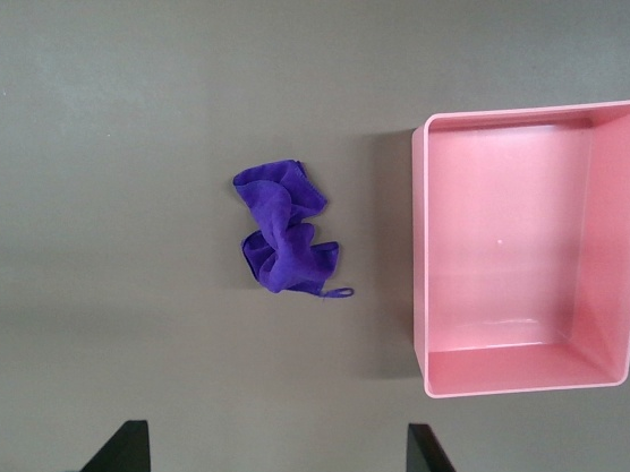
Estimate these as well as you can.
The along-axis distance from the fingertips to the pink bin at (420, 249) works out to 0.34 meters.
The horizontal offset in the image from the tool tip to the pink bin at (420, 249) is 0.14 meters right.
In the wrist camera frame, the gripper points at the pink bin at (420, 249) by going up.
